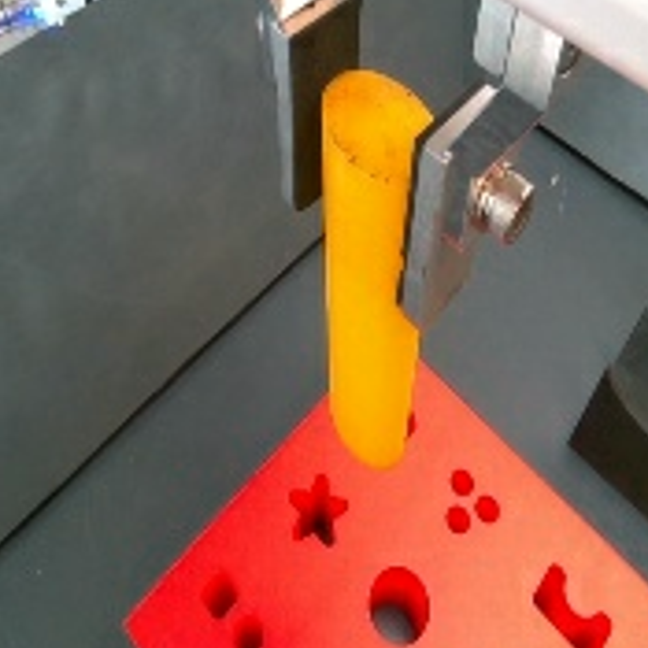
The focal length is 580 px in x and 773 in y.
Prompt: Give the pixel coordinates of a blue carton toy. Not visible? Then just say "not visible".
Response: not visible

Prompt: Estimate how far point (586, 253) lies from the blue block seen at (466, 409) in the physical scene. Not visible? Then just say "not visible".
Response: not visible

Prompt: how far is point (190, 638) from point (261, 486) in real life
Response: ~7.9 centimetres.

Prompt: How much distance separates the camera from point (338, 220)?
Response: ~14.9 centimetres.

